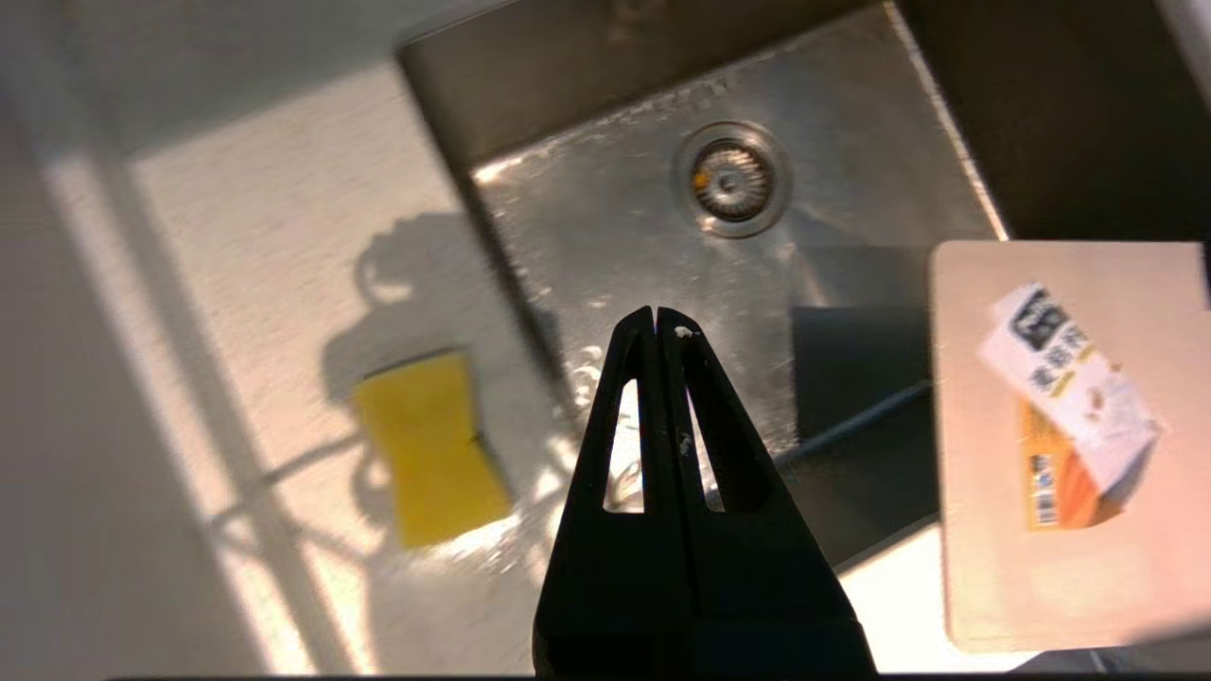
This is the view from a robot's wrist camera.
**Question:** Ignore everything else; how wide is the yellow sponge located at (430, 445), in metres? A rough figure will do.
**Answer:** 0.05 m

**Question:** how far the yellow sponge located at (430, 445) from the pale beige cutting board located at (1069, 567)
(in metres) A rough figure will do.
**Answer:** 0.38 m

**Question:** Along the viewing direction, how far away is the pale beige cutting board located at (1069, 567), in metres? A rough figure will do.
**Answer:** 0.37 m

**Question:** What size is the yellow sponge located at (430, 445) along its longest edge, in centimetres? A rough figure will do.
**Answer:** 10 cm

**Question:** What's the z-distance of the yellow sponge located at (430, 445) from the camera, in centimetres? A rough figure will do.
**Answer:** 32 cm

